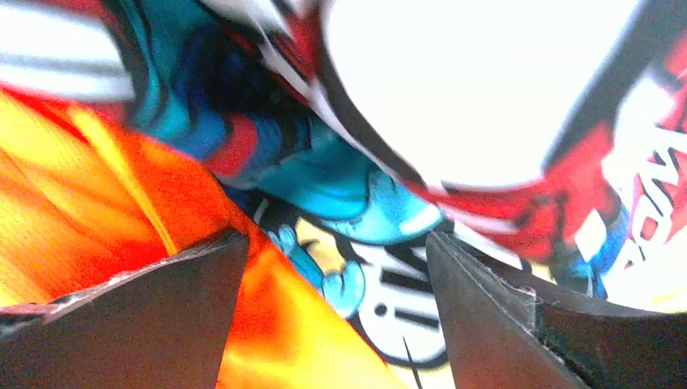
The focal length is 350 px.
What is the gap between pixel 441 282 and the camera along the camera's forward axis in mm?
130

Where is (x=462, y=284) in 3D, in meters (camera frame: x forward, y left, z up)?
(0.107, -0.037, -0.028)

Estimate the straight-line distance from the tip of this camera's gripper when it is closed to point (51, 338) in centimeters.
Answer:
10.6

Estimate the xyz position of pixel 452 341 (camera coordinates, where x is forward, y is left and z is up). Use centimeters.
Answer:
(11.6, -3.7, -5.0)

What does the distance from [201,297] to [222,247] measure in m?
0.022

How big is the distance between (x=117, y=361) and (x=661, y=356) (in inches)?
3.45

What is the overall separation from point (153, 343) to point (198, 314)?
0.024 metres

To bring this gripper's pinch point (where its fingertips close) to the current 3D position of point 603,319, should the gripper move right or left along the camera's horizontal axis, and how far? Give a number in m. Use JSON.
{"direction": "right", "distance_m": 0.041}

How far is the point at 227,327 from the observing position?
0.126 meters

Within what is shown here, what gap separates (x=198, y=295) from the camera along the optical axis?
0.101m

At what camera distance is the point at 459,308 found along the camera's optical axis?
0.110 meters

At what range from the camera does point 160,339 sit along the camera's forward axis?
80mm

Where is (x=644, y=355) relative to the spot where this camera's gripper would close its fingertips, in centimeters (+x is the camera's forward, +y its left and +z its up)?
(-10.1, -4.4, -0.4)

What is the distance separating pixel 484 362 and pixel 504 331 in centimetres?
1.7

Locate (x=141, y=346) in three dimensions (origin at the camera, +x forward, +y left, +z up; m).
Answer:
(0.072, 0.042, -0.032)

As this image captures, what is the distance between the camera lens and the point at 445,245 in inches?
4.92

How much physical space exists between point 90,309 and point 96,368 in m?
0.010

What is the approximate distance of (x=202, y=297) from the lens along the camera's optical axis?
0.342 ft

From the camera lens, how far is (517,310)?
0.075 m

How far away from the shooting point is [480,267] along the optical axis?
0.098m
